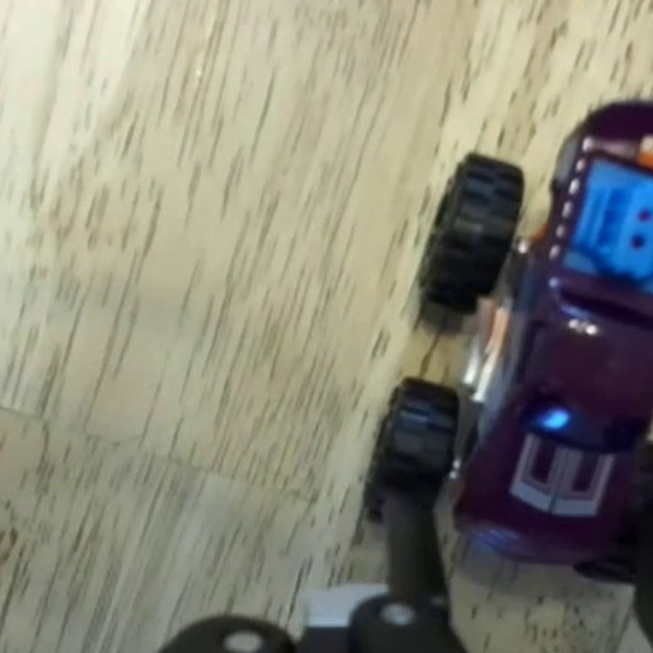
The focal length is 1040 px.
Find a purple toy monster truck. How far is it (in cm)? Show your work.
Position in the image: (602, 296)
Endpoints: (506, 554), (627, 102)
Size in pixels = sqrt((627 - 506)^2 + (554 - 102)^2) = 468 px
Physical size: about 7.0 cm
Distance from the camera = focal length * physical size / size in pixels = 1040 * 7.0 / 468 = 15.6 cm
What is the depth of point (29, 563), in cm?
19.9
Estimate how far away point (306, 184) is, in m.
0.194
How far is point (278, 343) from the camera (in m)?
0.197
